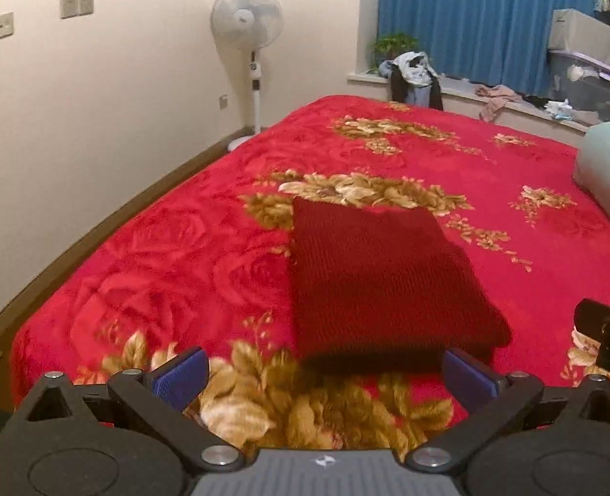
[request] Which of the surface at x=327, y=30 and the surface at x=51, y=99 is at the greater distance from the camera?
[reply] the surface at x=327, y=30
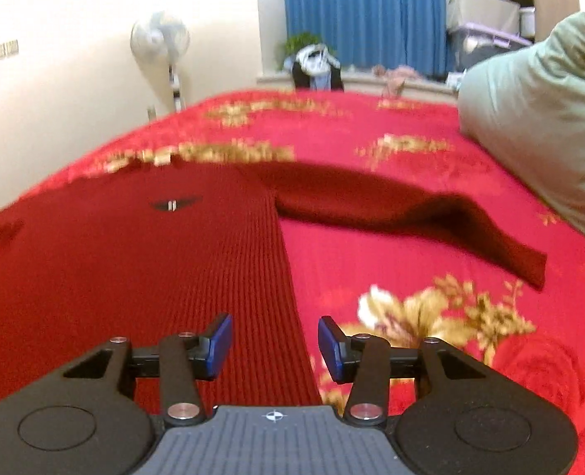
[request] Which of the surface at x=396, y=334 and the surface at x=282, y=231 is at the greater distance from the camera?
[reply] the surface at x=282, y=231
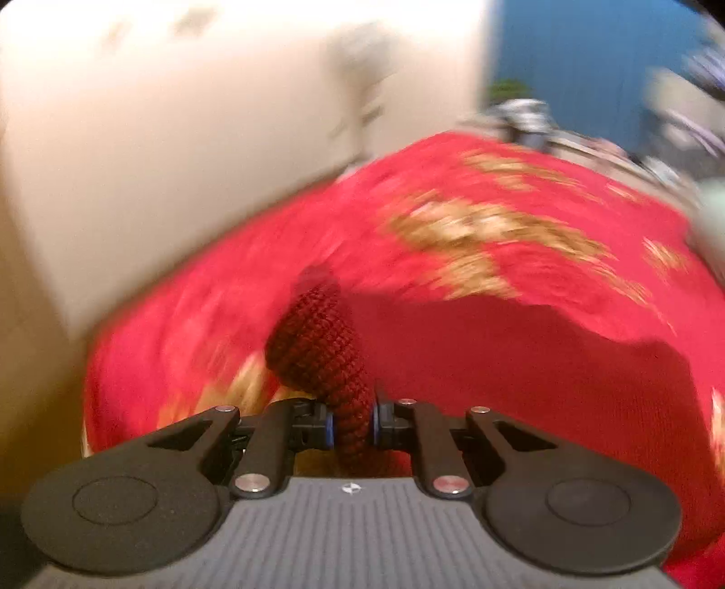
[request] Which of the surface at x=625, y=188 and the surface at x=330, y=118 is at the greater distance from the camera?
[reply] the surface at x=330, y=118
